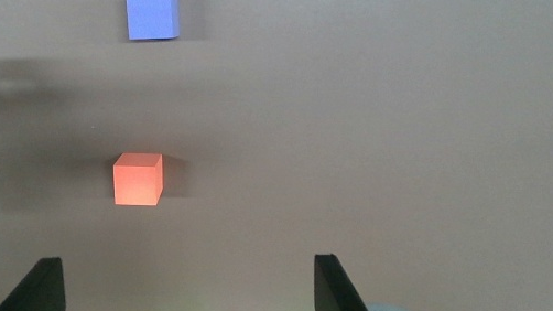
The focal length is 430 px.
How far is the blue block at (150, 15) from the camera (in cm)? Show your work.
Real size ≈ 6.5 cm
Edge pixels: (128, 15), (177, 15)
Size in pixels = 177 - 128 = 49 px
Distance from the camera = focal length * real size / size in pixels = 430 * 6.5 / 49 = 57.0 cm
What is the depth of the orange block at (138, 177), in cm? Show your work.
Real size ≈ 7.6 cm
Edge pixels: (138, 153), (138, 204)
Size in pixels = 204 - 153 = 51 px
Distance from the camera = focal length * real size / size in pixels = 430 * 7.6 / 51 = 64.1 cm
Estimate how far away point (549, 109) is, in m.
0.616
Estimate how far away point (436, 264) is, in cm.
68.3
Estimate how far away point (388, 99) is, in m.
0.627
